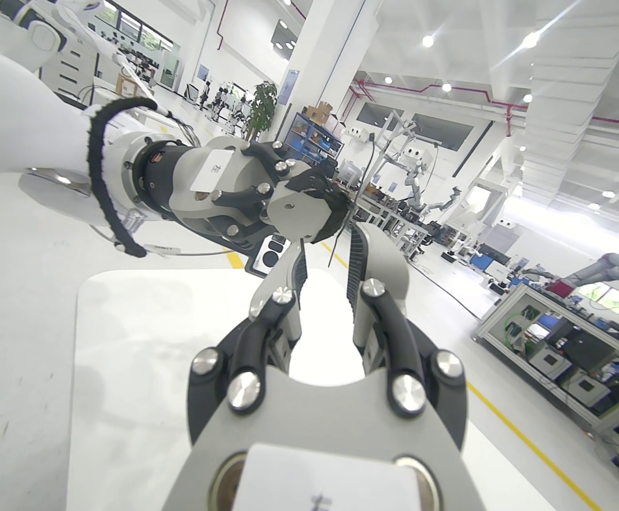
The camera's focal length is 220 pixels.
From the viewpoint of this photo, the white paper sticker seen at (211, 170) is 0.5 ft away.
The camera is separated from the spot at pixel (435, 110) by 20.3 ft.
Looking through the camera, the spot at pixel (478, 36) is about 12.6 ft away.
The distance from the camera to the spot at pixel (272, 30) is 20.0 ft.
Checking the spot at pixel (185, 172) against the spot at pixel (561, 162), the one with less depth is the spot at pixel (185, 172).
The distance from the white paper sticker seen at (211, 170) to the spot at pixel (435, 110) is 25.4 ft.
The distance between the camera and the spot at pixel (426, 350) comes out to 0.2 ft.
